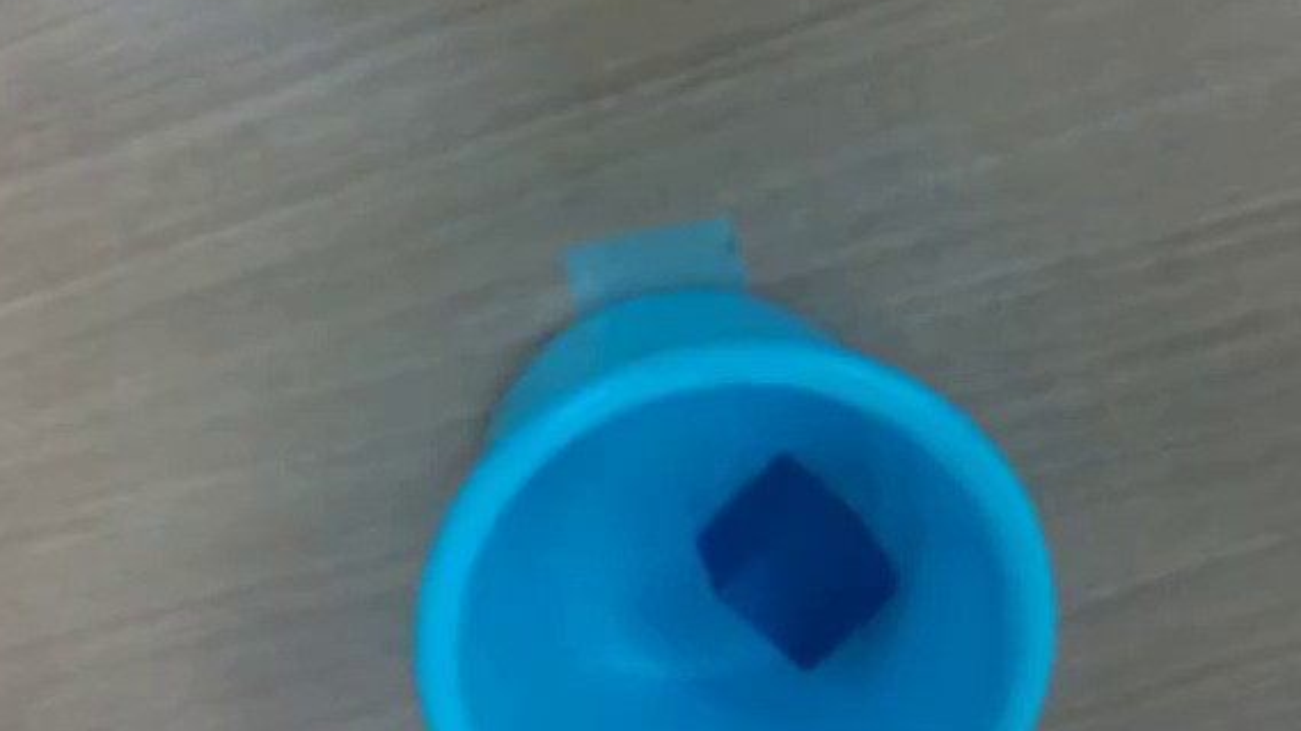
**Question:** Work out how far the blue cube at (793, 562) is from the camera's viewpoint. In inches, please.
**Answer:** Somewhere near 10.5 in.

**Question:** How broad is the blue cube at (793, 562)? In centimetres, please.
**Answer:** About 3.6 cm across.

